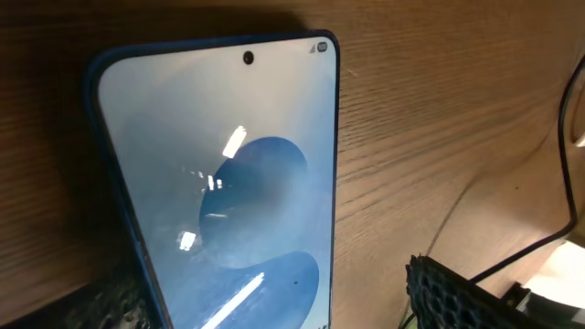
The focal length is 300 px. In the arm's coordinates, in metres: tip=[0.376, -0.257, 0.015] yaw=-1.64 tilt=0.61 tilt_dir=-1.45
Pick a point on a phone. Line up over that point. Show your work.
Phone: pixel (224, 238)
Going straight down, the gripper lands at: (265, 245)
Gap right in the picture ≈ -0.016 m
Gap up in the picture ≈ 0.010 m
Picture right, in the arm's axes = (cos(yaw), sin(yaw)) = (cos(-1.64), sin(-1.64)) = (-0.069, -0.998)
Picture up, in the arm's axes = (-sin(yaw), cos(yaw)) = (0.998, -0.069)
Move = gap right × picture right + gap up × picture up = -0.016 × (-0.069, -0.998) + 0.010 × (0.998, -0.069) = (0.011, 0.015) m
Goal = tip + move = (0.376, -0.257) + (0.011, 0.015) = (0.387, -0.242) m
Length of the move = √(0.011² + 0.015²) = 0.019 m
Lined up already (within 0.02 m)? 0.019 < 0.02, so yes
